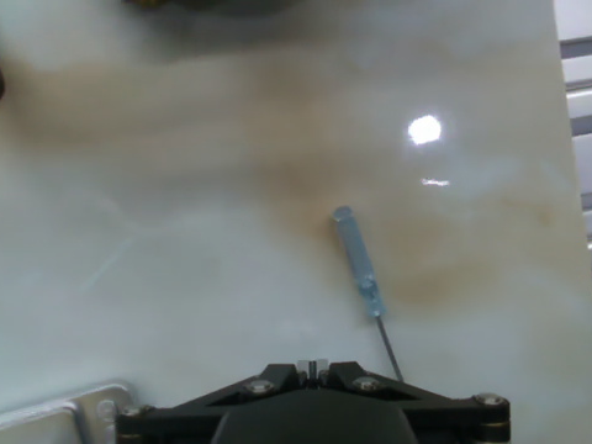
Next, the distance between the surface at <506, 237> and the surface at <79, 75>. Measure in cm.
22.0
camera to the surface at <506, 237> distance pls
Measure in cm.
28.3
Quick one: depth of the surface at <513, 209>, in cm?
28.2
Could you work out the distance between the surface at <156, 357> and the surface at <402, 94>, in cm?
17.4
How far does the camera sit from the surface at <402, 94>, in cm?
27.1
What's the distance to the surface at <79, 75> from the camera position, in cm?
25.6
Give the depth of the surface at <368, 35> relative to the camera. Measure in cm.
26.7
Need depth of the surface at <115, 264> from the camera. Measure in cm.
26.5
